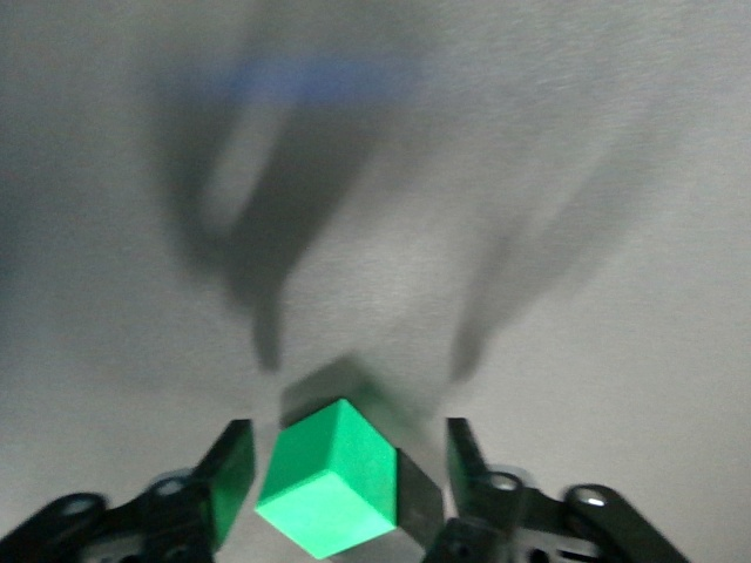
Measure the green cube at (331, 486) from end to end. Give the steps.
Physical size ~ 5.3 cm
Edge pixels: (280, 435), (380, 534)
Apparent size = sqrt((380 - 280)**2 + (534 - 435)**2) = 141 px
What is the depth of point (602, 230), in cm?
14.0
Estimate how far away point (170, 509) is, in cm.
10.5
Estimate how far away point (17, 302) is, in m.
0.166
